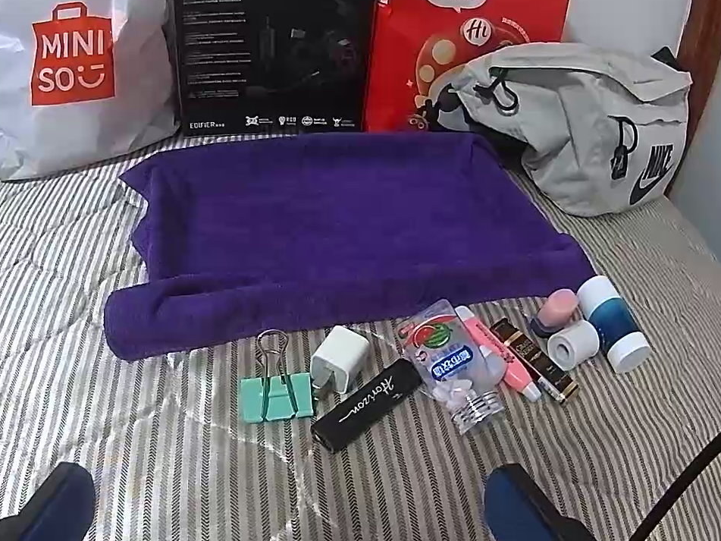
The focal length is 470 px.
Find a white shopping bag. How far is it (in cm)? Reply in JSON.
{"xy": [73, 85], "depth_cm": 36.6}
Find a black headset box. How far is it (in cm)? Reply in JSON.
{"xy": [271, 17], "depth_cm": 40.0}
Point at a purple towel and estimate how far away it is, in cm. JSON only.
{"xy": [330, 229], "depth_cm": 38.6}
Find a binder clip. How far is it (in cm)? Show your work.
Position in the image: (275, 397)
Edges: (241, 378), (307, 372)
Span in the image = sqrt((307 - 241)^2 + (378 - 372)^2) = 66 px
Actual span: about 3.9 cm
Distance = focal length * actual span / span in the image = 470 * 3.9 / 66 = 27.8 cm
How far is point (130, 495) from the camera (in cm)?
23.8
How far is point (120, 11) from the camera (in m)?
0.336
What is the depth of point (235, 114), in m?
0.487
